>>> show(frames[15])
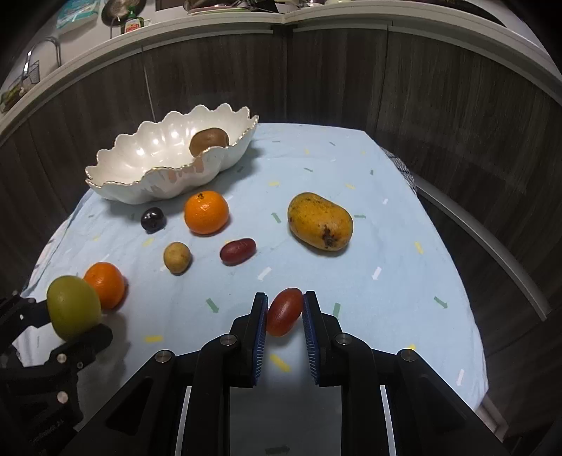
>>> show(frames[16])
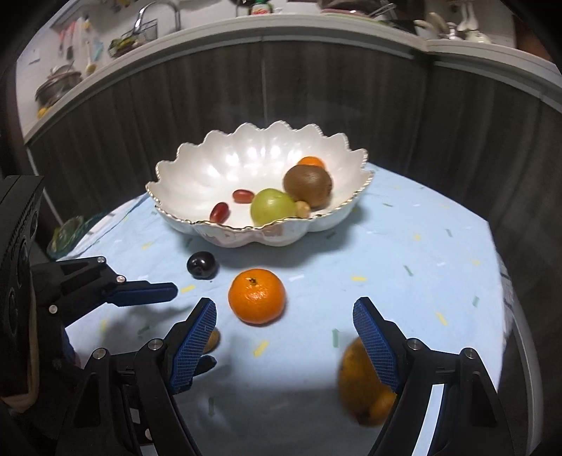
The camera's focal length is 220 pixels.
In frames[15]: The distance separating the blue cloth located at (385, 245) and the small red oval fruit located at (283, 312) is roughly 0.13 meters.
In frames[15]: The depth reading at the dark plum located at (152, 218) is 0.21 meters.
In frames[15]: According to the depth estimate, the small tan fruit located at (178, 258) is 0.17 meters from the camera.
